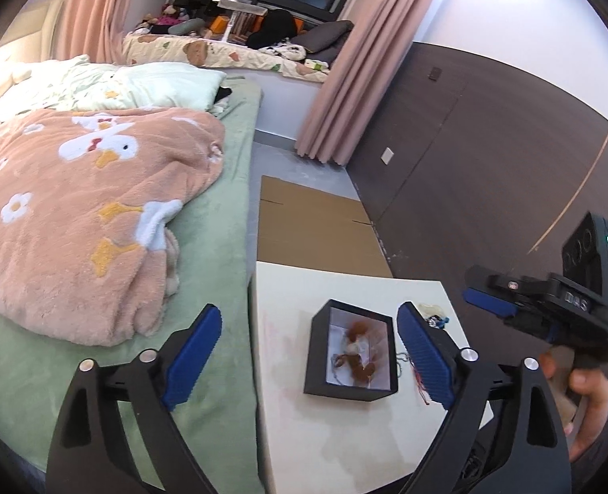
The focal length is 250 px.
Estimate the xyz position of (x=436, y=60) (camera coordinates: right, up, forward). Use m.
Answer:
(0.780, 1.099, 0.968)

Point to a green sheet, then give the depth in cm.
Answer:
(212, 286), 32.6 cm

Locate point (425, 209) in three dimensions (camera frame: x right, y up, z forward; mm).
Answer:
(576, 178, 1057)

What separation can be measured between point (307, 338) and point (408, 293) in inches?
10.10

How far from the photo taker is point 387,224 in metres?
1.31

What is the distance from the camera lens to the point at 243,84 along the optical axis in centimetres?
114.2

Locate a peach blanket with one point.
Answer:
(88, 223)

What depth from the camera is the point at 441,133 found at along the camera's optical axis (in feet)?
3.21

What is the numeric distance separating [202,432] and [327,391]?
6.07 inches

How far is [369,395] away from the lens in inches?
10.19

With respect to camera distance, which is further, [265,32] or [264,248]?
[265,32]

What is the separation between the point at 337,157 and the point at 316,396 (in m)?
1.73

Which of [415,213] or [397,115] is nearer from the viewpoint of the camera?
[415,213]

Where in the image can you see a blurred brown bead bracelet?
(357, 332)

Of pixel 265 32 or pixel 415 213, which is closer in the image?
pixel 415 213

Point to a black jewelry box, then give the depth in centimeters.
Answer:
(352, 356), 29.2 centimeters

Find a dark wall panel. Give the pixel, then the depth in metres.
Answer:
(486, 163), 0.737 metres

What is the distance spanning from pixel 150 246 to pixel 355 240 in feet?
3.72

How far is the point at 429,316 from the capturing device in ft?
1.39

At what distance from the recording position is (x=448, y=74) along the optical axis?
0.90 meters

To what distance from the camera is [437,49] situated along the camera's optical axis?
0.95 meters

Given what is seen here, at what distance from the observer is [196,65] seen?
1160mm

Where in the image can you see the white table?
(291, 402)
